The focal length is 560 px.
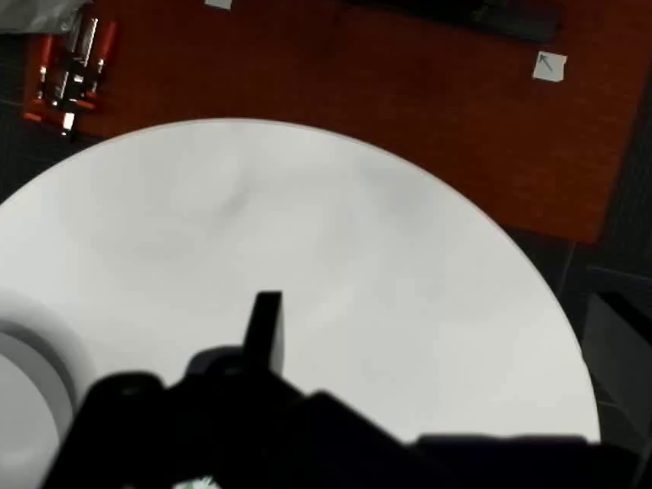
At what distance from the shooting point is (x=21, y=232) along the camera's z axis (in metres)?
0.453

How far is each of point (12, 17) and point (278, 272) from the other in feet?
3.092

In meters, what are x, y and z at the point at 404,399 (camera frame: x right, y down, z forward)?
(0.065, 0.129, 0.465)

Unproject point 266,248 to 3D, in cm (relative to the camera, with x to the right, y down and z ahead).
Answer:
(-4.7, 0.3, 44.6)

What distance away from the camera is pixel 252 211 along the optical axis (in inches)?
17.33

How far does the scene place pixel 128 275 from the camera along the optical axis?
456 mm

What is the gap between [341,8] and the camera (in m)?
1.120

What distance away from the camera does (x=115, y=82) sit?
3.844ft

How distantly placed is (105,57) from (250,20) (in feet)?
1.013

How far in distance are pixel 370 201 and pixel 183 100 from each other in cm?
85.1

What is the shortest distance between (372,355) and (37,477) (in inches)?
11.57

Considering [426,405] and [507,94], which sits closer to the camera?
[426,405]

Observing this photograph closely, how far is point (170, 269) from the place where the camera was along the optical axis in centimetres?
45.3

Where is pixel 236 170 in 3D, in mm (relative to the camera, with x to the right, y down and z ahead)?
(-69, -57, 434)

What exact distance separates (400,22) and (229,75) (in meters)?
0.361

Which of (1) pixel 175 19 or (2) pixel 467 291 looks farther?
(1) pixel 175 19

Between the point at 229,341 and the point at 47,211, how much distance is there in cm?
17.8

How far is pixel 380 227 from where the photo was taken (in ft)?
1.439

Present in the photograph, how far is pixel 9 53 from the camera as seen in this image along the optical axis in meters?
1.180

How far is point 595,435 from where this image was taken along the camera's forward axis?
0.467 m

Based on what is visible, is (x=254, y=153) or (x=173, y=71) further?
(x=173, y=71)
